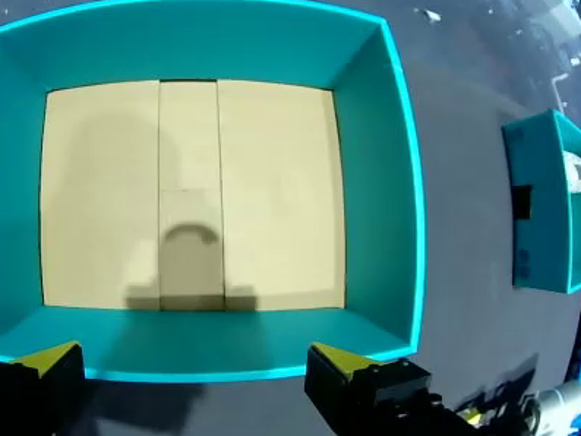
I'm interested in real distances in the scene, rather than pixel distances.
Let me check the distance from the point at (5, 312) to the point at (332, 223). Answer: 0.361 m
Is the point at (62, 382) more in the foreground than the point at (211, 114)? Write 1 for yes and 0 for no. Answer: 1
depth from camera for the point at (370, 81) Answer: 0.288 m
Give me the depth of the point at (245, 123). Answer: 0.339 m
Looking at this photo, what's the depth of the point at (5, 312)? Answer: 0.181 m
